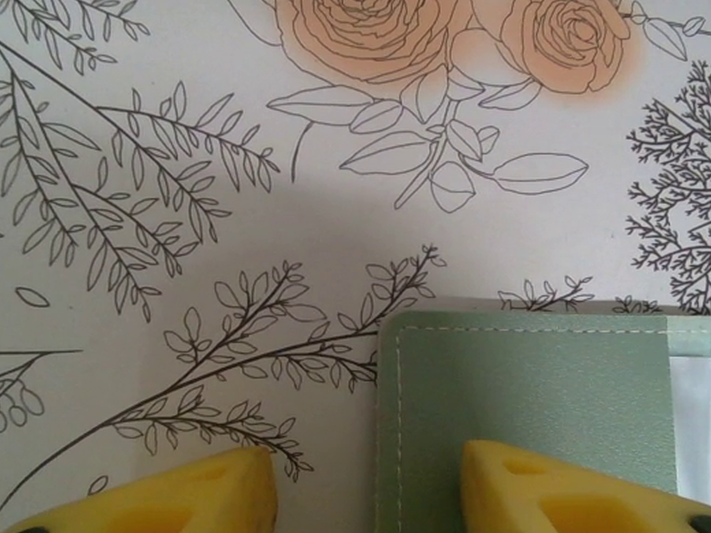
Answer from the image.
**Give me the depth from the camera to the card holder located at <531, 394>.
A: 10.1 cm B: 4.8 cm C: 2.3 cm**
A: 10.1 cm

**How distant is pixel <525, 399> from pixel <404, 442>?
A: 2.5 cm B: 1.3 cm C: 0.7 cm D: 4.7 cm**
A: 2.5 cm

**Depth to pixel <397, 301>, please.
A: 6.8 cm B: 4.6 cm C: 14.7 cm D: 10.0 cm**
D: 10.0 cm

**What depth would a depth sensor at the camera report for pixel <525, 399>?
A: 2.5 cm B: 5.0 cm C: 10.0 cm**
C: 10.0 cm

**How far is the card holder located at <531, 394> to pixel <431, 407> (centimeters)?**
2.0 cm

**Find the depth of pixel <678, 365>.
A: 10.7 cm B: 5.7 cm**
A: 10.7 cm

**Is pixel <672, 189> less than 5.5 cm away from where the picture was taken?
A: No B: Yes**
A: No

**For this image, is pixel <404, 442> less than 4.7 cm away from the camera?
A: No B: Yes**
A: No

